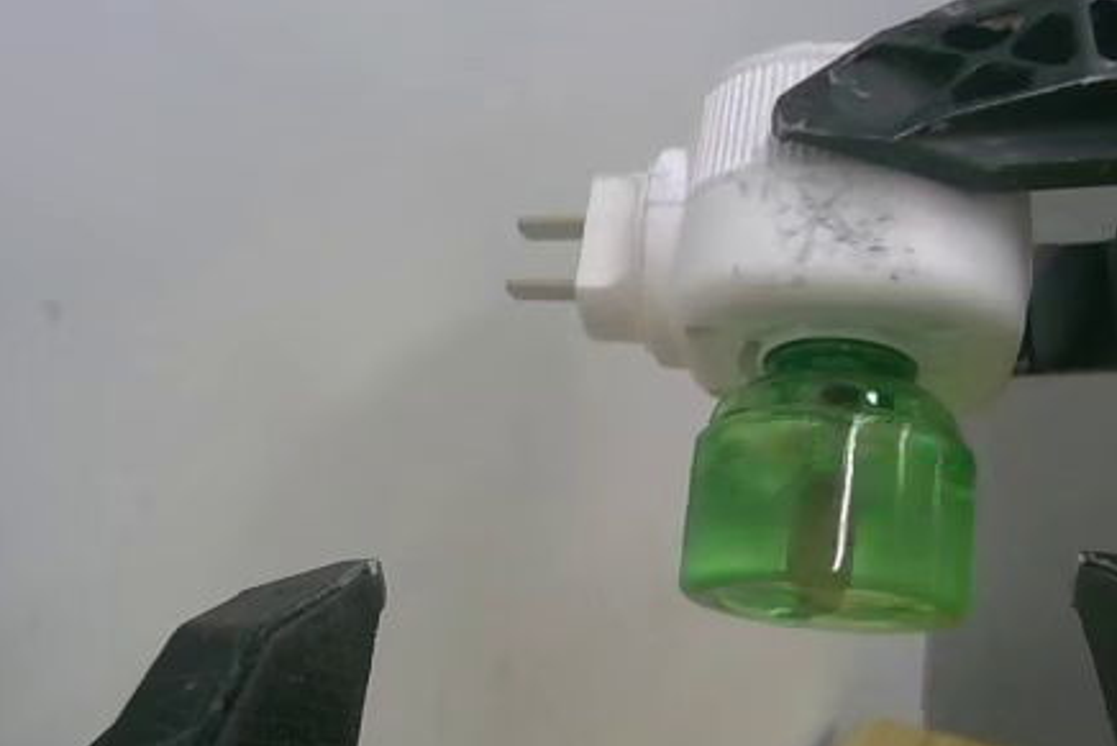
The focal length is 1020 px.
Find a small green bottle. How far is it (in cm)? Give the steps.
Pixel: (833, 467)
Edges: (823, 625), (840, 339)
Apparent size = sqrt((840 - 823)**2 + (625 - 339)**2) = 287 px
Actual size ~ 3.7 cm
Distance = focal length * actual size / apparent size = 1020 * 3.7 / 287 = 13.1 cm
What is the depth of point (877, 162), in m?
0.121
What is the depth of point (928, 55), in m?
0.118
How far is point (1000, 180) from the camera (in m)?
0.118
